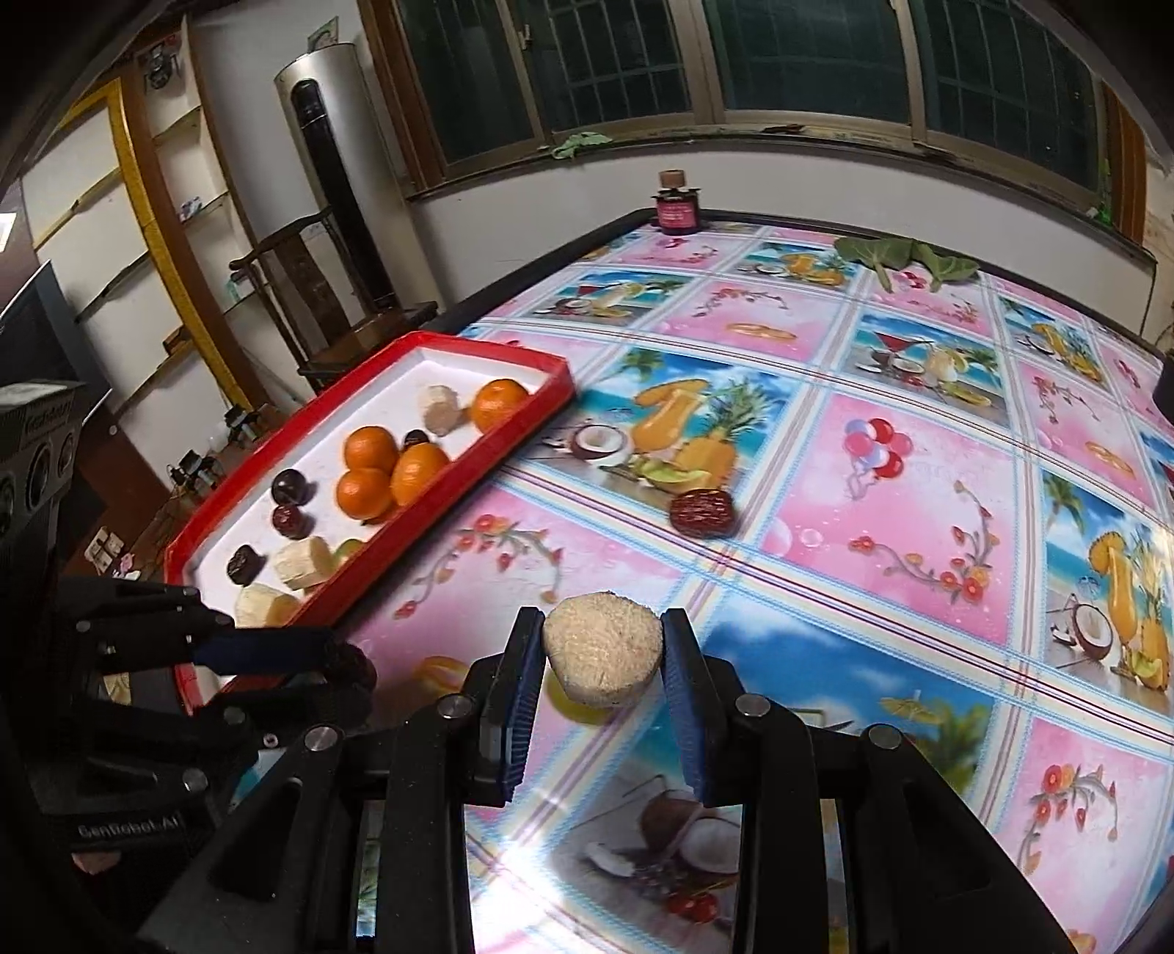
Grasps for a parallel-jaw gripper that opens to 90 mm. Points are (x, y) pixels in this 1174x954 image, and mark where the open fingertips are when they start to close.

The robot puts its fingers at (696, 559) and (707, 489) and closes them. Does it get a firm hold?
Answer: Yes

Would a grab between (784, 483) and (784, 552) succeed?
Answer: No

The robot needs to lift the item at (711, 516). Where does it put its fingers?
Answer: [[694, 575], [715, 477]]

